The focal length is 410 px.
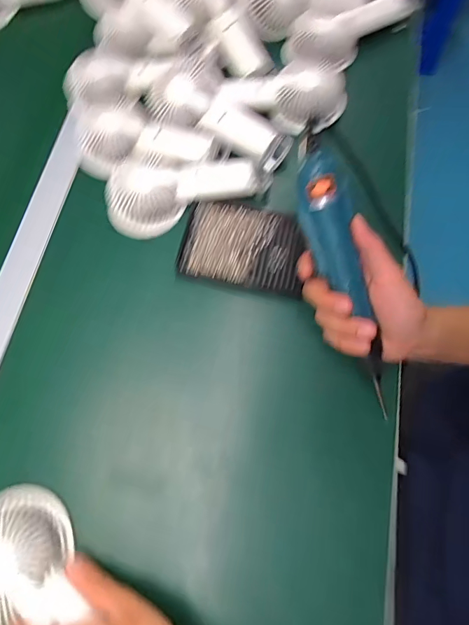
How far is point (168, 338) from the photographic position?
50.4cm

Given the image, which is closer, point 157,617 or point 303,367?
point 157,617

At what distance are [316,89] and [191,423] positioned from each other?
16.21 inches

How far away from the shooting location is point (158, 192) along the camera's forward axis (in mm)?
428

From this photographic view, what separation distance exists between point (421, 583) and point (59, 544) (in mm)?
313

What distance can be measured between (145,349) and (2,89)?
56.5 cm

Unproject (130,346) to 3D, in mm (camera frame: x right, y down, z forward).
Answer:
(-132, 41, 517)

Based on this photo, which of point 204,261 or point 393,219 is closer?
point 204,261

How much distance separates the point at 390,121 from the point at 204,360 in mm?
475

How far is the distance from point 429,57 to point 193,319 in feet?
4.182

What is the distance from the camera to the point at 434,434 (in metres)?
0.432

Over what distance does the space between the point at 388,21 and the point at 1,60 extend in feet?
2.005

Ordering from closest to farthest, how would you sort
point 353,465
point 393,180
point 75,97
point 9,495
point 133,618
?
1. point 133,618
2. point 9,495
3. point 353,465
4. point 75,97
5. point 393,180

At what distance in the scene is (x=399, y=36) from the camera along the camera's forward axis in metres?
0.532

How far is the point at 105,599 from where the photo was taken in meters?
0.329

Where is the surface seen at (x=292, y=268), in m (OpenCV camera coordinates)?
(0.060, -0.047, 0.422)

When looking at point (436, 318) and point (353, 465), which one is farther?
point (353, 465)

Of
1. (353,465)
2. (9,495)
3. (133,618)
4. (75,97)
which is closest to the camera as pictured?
(133,618)

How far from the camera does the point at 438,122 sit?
4.088ft

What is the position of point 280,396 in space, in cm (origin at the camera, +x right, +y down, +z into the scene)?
(4.9, 9.0, 45.5)

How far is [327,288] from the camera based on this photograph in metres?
0.361

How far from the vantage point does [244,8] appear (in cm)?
48.6

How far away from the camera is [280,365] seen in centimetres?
45.7
